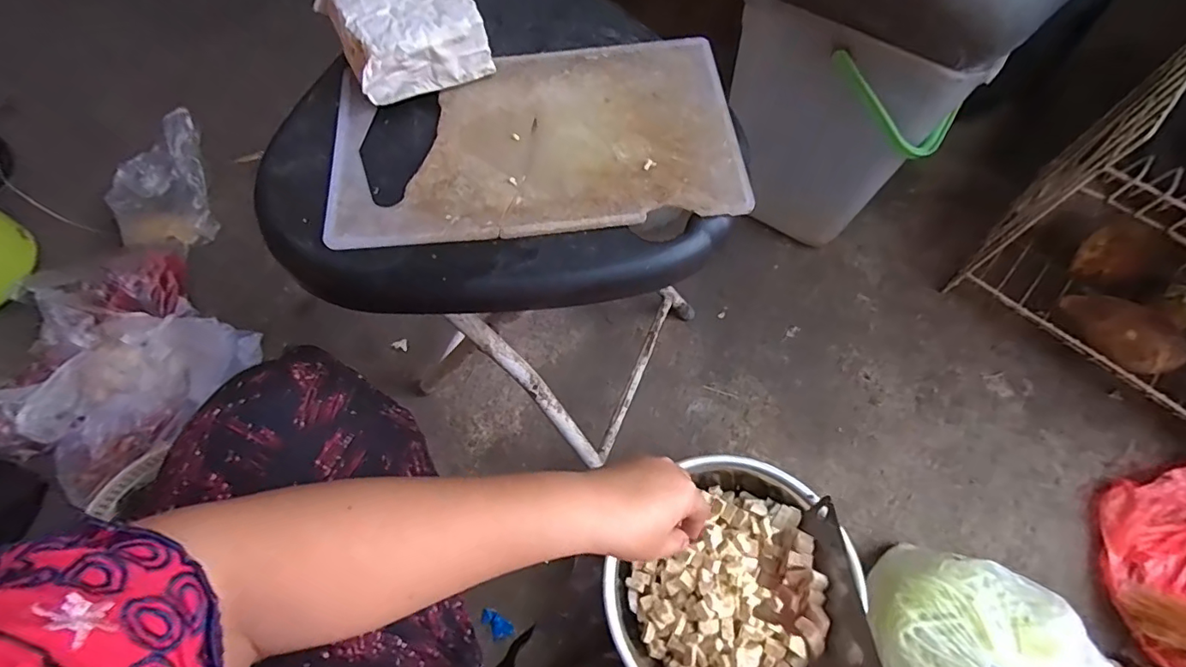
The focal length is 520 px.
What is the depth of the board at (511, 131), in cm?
31.6
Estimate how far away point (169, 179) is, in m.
0.77
